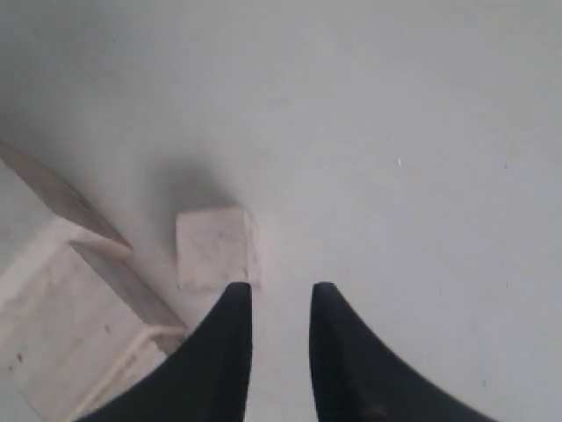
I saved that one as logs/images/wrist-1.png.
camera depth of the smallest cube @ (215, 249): 230 mm.
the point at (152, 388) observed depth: 70 mm.
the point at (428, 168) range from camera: 265 mm.
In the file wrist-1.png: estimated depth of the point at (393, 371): 76 mm.
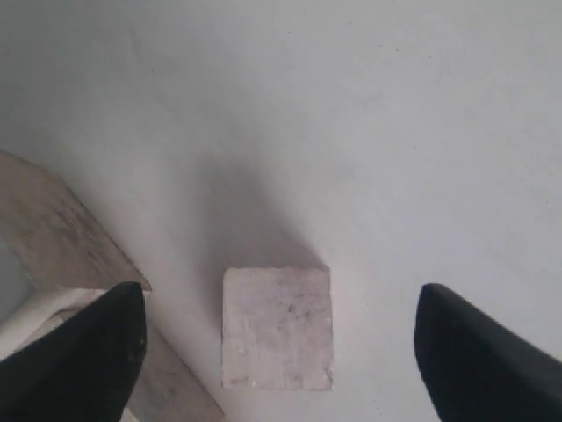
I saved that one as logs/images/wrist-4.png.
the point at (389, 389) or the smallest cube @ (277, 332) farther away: The point at (389, 389).
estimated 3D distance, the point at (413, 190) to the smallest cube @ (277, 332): 87 mm.
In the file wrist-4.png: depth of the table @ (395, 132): 194 mm.
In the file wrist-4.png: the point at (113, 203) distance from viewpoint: 206 mm.
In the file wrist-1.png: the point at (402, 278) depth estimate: 248 mm.
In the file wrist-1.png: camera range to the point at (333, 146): 278 mm.
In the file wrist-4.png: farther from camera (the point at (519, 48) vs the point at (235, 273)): The point at (519, 48).
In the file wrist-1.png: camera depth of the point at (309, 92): 292 mm.
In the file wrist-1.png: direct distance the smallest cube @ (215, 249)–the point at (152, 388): 161 mm.
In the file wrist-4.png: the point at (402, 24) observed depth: 205 mm.
